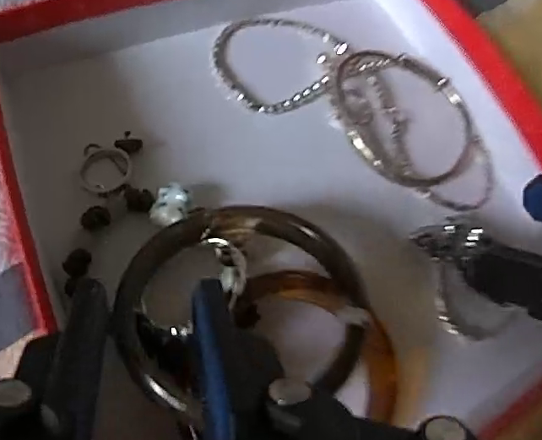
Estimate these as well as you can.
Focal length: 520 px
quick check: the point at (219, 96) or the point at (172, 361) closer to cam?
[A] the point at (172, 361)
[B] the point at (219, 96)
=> [A]
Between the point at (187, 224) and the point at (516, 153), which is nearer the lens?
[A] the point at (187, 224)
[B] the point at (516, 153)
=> [A]
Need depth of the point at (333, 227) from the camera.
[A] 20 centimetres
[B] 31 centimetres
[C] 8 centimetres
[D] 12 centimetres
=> [A]
